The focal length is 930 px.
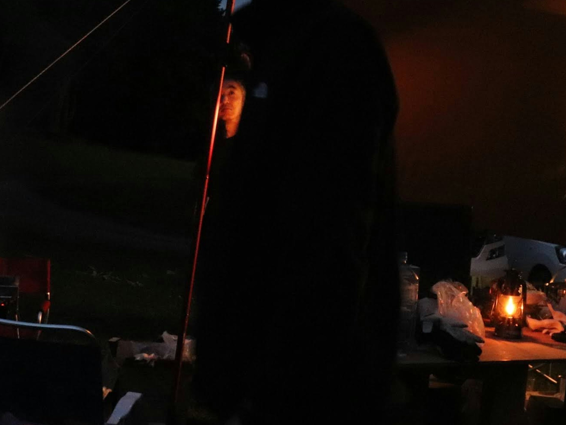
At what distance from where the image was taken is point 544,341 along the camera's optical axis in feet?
12.7

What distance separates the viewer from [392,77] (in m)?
1.27

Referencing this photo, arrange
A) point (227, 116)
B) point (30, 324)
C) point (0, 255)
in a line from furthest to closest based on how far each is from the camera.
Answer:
point (0, 255)
point (227, 116)
point (30, 324)

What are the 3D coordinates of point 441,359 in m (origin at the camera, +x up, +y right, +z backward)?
(-0.53, 0.58, -3.36)

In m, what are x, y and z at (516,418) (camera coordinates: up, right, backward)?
(-0.79, 0.89, -3.53)

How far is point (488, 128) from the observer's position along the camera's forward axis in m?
5.74

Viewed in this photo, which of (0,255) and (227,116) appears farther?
(0,255)

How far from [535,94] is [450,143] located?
60cm

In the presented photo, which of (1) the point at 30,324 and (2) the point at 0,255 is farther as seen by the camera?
(2) the point at 0,255

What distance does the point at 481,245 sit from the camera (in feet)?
42.5

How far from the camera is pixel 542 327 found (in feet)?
13.0

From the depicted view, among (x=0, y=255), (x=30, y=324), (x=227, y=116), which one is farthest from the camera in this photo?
(x=0, y=255)

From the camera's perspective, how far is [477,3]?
479 cm

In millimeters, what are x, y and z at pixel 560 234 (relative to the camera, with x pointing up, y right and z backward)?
(-142, 1819, -6059)

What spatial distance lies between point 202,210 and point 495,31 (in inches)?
77.2

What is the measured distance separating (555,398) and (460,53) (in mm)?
1972

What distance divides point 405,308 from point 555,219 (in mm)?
2829

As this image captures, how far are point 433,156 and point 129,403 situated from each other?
3.14 metres

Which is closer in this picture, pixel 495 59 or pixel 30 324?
pixel 30 324

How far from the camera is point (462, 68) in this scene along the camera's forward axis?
538 centimetres

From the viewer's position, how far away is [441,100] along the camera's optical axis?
219 inches

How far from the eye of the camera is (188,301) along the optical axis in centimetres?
456

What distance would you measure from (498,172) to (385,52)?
4.79 m
